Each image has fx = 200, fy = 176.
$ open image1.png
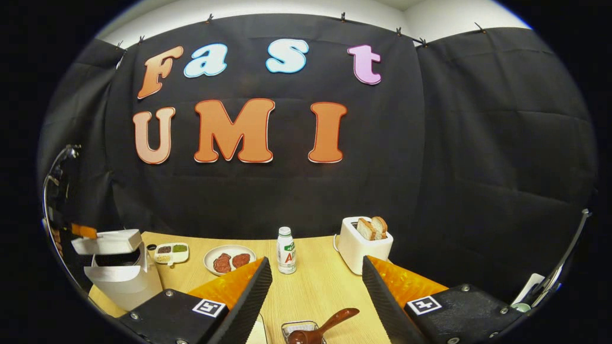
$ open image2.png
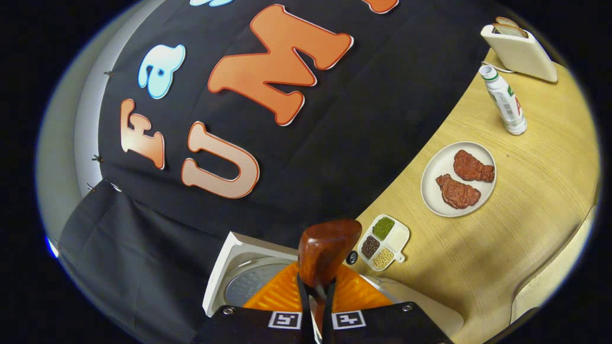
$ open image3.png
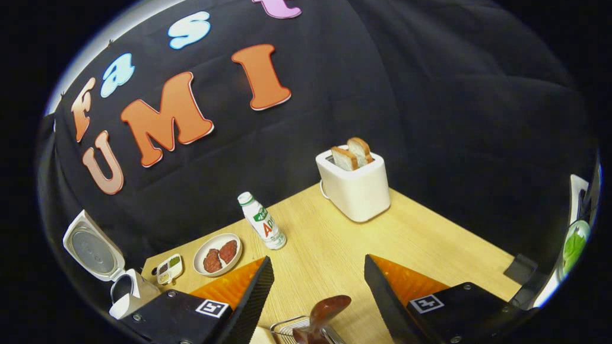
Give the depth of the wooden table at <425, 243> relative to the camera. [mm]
About 299 mm.
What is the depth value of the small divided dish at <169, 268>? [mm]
Approximately 495 mm.
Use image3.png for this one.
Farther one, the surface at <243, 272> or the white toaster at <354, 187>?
I think the white toaster at <354, 187>.
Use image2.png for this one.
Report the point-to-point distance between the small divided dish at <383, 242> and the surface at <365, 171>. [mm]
304 mm
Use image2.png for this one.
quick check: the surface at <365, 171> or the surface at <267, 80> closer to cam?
the surface at <267, 80>
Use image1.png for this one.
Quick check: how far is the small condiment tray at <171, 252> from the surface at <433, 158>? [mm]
It's about 1323 mm.
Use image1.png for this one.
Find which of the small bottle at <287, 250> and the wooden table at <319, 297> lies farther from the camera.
The small bottle is farther.
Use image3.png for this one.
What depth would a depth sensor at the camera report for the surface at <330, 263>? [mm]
Roughly 362 mm.
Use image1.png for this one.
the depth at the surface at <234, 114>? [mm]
About 757 mm from the camera.
